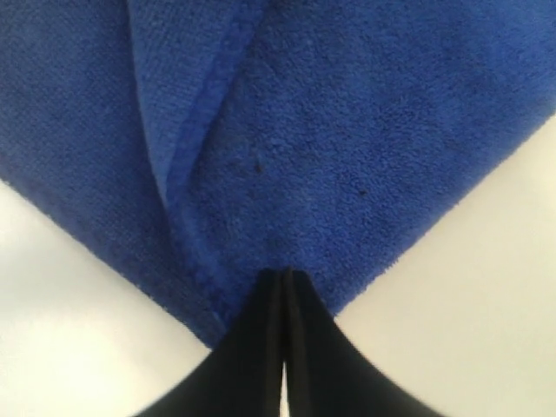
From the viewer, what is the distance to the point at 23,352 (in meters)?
0.104

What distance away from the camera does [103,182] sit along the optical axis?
106mm

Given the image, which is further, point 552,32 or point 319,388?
point 552,32

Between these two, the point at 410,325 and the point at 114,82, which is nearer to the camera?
the point at 114,82

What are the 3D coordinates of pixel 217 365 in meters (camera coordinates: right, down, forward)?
(-0.010, 0.030, 0.073)

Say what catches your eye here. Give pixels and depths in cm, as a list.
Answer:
- towel [347, 130]: 12.0 cm

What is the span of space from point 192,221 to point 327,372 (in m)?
0.056

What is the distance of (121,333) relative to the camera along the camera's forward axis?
0.110 metres

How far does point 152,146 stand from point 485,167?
95 millimetres

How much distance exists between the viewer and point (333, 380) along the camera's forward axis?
0.068 m

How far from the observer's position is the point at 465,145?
12.5 centimetres

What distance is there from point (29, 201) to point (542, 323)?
0.160 m

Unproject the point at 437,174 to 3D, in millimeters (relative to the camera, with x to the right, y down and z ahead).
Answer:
(47, -4, 125)

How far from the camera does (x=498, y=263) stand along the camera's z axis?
0.453ft

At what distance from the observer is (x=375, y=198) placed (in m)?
0.122

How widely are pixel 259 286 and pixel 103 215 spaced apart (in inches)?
1.66

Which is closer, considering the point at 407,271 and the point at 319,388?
the point at 319,388

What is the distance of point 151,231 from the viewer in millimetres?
109
